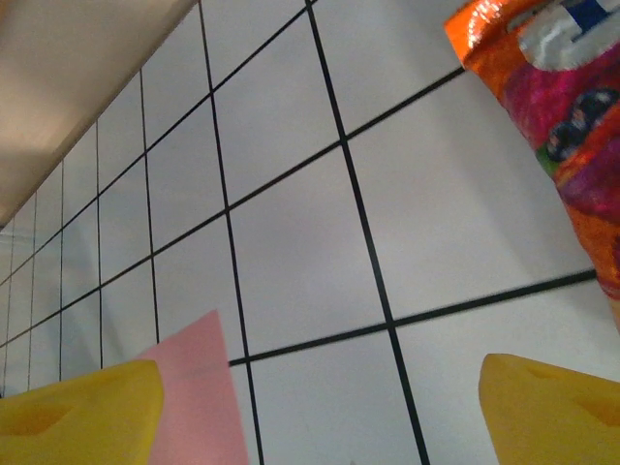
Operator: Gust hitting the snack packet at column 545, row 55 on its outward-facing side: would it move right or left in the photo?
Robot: Left
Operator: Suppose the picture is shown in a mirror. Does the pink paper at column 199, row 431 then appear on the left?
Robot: No
